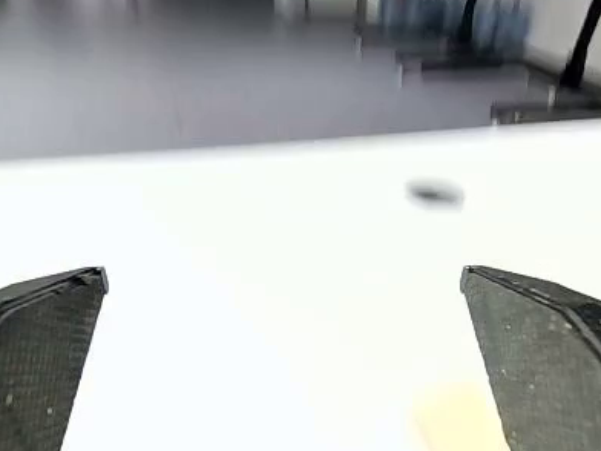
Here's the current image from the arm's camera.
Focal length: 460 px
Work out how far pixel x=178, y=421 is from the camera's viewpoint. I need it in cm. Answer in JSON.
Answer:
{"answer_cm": 23.2}
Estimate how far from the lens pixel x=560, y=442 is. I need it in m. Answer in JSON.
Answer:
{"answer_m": 0.068}
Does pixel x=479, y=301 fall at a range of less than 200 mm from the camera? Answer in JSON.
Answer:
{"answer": true}
